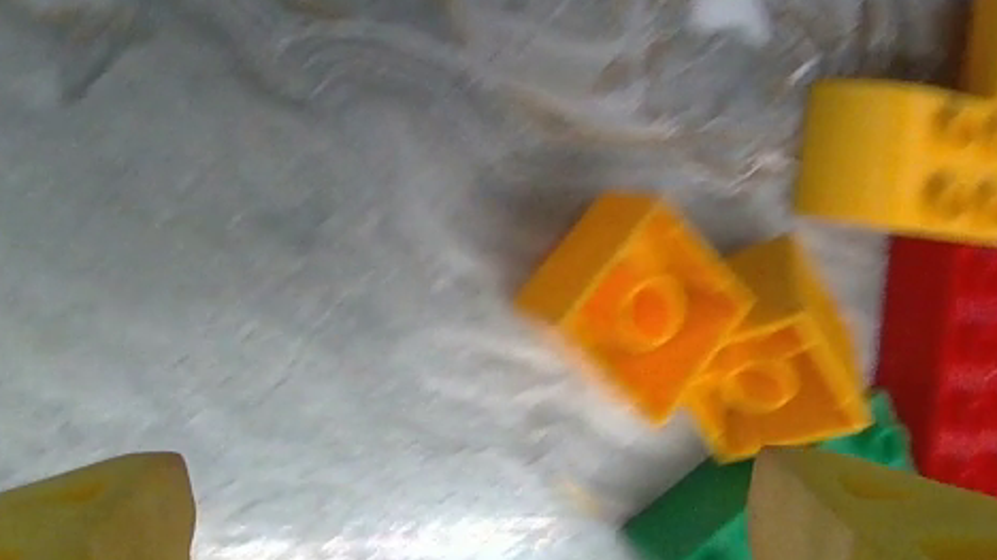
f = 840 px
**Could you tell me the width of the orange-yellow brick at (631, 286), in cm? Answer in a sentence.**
For the orange-yellow brick at (631, 286), the width is 3.6 cm.

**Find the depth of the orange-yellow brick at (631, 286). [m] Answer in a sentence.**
The z-distance from the camera to the orange-yellow brick at (631, 286) is 0.154 m.

